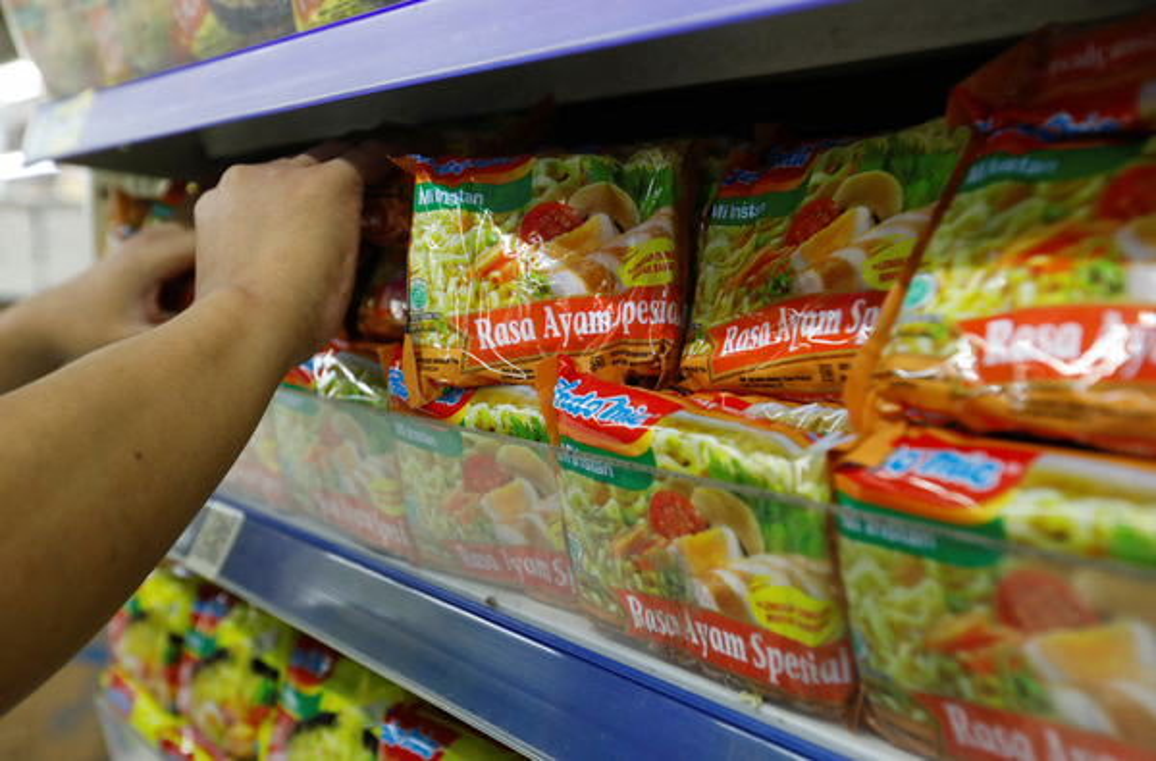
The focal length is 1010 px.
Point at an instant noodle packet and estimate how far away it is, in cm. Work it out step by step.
Position in the image: (704, 534)
Opposite edges: (542, 365), (850, 715)
Size in the image = √((850 - 542)² + (715 - 365)²) = 466 px
Physical size ≈ 14.0 cm
Depth = focal length · physical size / size in the image = 1010 · 14.0 / 466 = 30.3 cm
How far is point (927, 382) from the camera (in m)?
0.28
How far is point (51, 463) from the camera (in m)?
0.28
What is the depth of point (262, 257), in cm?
37.1
